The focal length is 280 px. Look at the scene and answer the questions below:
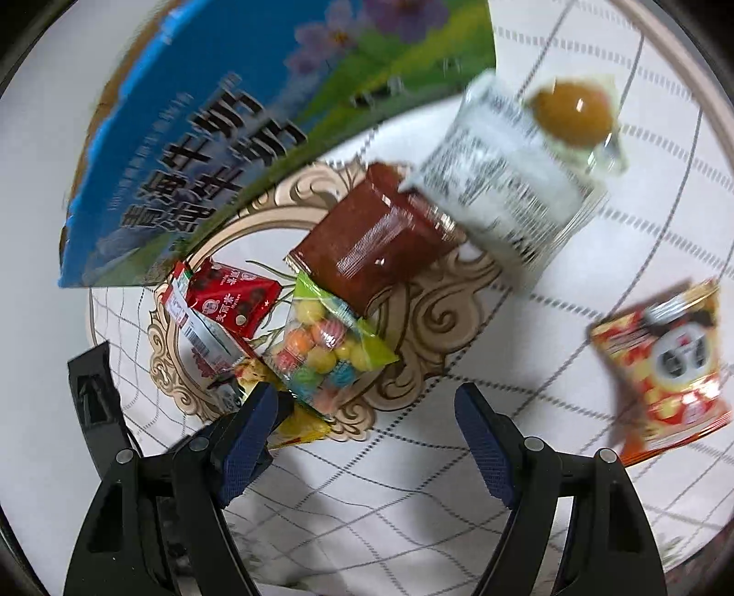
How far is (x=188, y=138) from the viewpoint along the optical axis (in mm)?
92

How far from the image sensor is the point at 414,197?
0.14m

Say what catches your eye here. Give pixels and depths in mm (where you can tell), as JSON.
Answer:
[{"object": "brown bun", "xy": [575, 113]}, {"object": "red-orange panda packet", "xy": [670, 366]}, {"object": "candy bag", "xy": [320, 348], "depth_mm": 161}, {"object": "brown packet", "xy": [367, 239], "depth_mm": 147}]

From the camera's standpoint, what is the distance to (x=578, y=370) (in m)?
0.12

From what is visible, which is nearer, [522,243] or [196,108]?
[196,108]

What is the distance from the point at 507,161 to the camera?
4.54 inches

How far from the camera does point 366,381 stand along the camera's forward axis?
0.16m

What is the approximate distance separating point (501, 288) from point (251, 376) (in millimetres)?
169

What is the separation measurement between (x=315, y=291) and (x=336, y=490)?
15.9 cm

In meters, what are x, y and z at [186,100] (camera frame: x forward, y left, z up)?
(0.071, 0.072, 0.082)

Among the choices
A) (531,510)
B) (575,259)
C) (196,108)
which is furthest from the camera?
(575,259)

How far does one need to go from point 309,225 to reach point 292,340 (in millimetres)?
70

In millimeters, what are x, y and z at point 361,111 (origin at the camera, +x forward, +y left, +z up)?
(119, 3, 101)

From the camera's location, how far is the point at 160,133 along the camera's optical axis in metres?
0.08

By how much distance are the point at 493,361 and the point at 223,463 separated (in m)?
0.13

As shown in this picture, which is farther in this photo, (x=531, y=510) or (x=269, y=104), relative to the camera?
(x=269, y=104)

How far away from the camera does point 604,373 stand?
11.0 cm

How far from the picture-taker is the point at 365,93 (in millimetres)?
106
